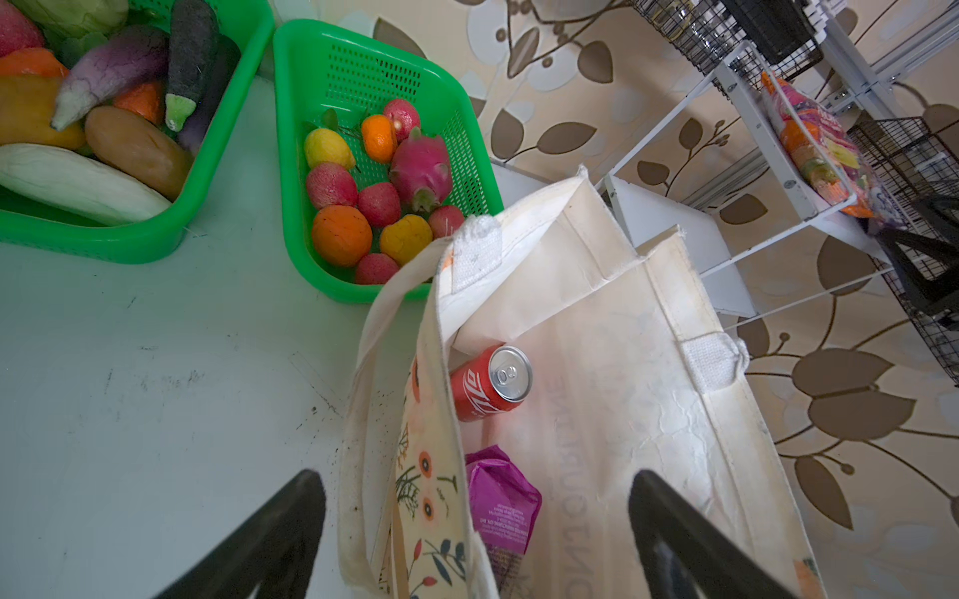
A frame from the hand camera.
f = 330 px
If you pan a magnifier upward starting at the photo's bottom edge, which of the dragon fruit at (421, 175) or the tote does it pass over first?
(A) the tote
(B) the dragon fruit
(A)

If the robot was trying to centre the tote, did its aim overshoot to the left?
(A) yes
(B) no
(A)

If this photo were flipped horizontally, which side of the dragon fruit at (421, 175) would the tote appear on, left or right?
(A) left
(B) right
(A)

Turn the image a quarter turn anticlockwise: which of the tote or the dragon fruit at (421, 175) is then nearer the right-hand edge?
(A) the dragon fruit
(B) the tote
(B)

